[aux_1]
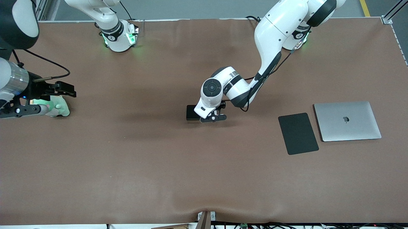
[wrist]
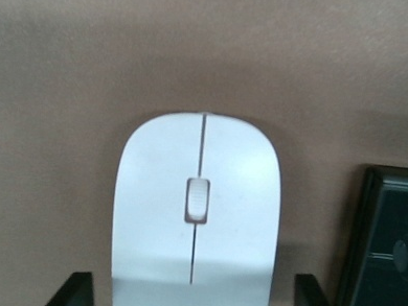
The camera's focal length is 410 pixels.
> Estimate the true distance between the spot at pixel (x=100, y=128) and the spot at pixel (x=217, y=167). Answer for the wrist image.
4.8 centimeters
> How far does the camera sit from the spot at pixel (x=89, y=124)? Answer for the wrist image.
14.7 centimeters
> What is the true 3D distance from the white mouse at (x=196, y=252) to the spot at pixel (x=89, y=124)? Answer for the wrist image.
5.9 centimeters
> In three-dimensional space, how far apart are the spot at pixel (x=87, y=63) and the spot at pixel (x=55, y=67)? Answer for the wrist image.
1.2 centimeters
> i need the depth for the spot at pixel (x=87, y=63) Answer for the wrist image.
14.1 centimeters
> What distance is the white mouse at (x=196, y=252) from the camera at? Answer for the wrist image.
13.3 centimeters
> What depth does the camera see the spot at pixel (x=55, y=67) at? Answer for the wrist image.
14.2 centimeters
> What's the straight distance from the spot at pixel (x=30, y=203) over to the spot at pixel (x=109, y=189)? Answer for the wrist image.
3.2 centimeters
